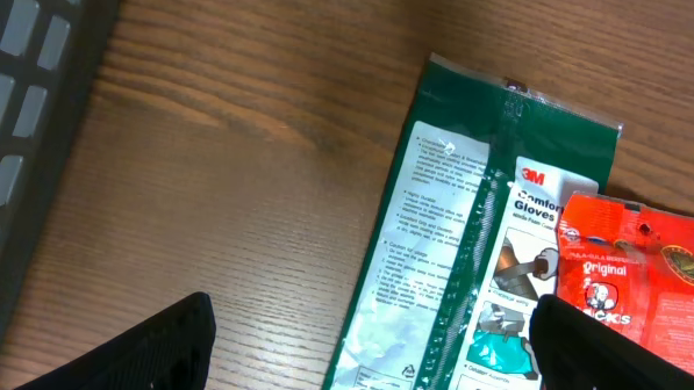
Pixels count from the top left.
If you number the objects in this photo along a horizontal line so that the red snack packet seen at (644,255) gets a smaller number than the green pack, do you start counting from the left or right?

right

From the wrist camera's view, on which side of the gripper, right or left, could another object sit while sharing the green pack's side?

right

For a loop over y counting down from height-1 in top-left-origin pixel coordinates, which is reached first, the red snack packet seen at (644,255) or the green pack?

the red snack packet

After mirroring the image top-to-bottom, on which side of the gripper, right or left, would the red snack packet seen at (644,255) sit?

right

